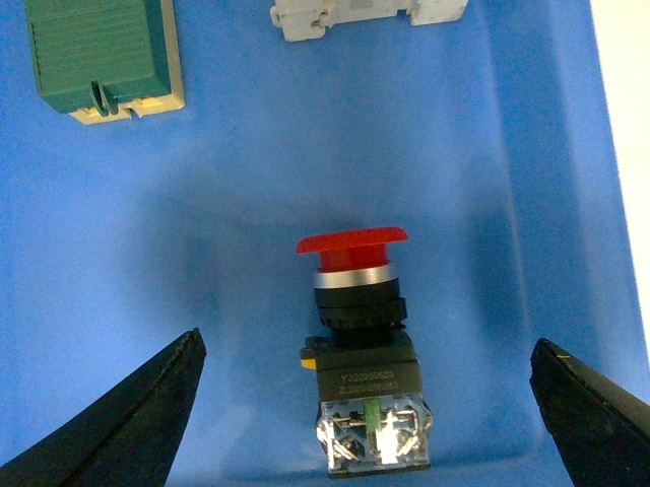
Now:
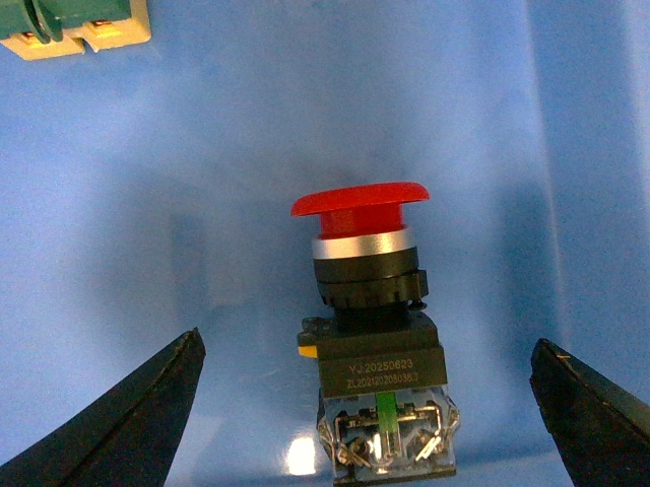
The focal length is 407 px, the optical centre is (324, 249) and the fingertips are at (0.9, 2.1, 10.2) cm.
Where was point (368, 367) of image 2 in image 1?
[356, 377]
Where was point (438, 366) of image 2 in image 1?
[413, 377]
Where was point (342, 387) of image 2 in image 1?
[336, 393]
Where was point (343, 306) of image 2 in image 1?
[337, 326]
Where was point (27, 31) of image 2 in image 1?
[91, 106]
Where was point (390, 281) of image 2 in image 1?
[375, 307]
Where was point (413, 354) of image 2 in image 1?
[394, 366]
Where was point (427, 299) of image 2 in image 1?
[406, 321]
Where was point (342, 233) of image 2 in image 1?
[337, 268]
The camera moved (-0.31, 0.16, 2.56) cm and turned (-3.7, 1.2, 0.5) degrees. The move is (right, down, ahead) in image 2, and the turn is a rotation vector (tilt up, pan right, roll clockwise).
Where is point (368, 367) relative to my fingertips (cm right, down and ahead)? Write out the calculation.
Match in image 1: (356, 377)
Lens distortion: small
Without the rotation = (356, 377) rotated by (3.7, -1.2, -0.5) degrees = (348, 348)
Shift in x = 348 - 368 = -20 px
Pixels from centre = 348 - 324 = 24 px
Depth = (focal length × move right - pixels from centre × move ahead) / shift = (407 × (-0.31) - 24 × 2.56) / (-20) = (-126.17 - 61.44) / (-20) = -187.61 / (-20) = 9.4 cm
Right of the camera = (x - centre x) × depth / focal length = (368 - 324) × 9.4 / 407 = 1.0 cm
Down from the camera = (y - centre y) × depth / focal length = (367 - 249) × 9.4 / 407 = 2.7 cm
Offset = (right, down, depth) - fingertips = (1.0, 2.7, 9.4) - (0.9, 2.1, 10.2) = (0.1, 0.6, -0.8) cm
If I closed now, would that point be between the fingertips? yes
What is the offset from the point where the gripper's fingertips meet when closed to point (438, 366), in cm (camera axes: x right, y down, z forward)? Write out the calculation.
Match in image 1: (413, 377)
Lens distortion: small
Without the rotation = (413, 377) rotated by (3.7, -1.2, -0.5) degrees = (404, 347)
Shift in x = 404 - 438 = -34 px
Pixels from centre = 404 - 324 = 80 px
Depth = (focal length × move right - pixels from centre × move ahead) / shift = (407 × (-0.31) - 80 × 2.56) / (-34) = (-126.17 - 204.8) / (-34) = -330.97 / (-34) = 9.7 cm
Right of the camera = (x - centre x) × depth / focal length = (438 - 324) × 9.7 / 407 = 2.7 cm
Down from the camera = (y - centre y) × depth / focal length = (366 - 249) × 9.7 / 407 = 2.8 cm
Offset = (right, down, depth) - fingertips = (2.7, 2.8, 9.7) - (0.9, 2.1, 10.2) = (1.8, 0.7, -0.5) cm
If I closed now, would that point be between the fingertips? yes
